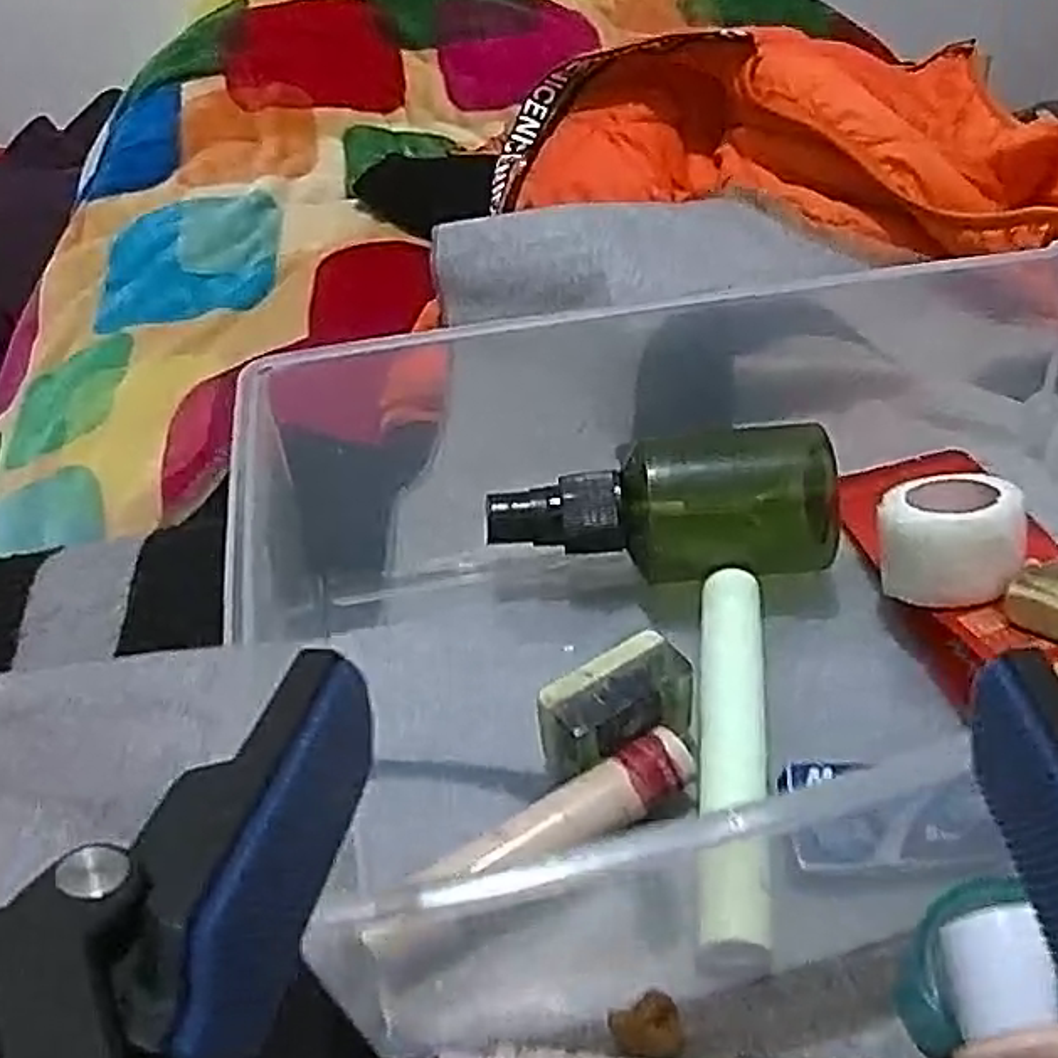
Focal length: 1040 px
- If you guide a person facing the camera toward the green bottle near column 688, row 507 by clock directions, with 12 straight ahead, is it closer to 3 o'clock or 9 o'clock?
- 9 o'clock
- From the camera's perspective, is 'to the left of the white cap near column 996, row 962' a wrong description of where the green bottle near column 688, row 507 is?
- No
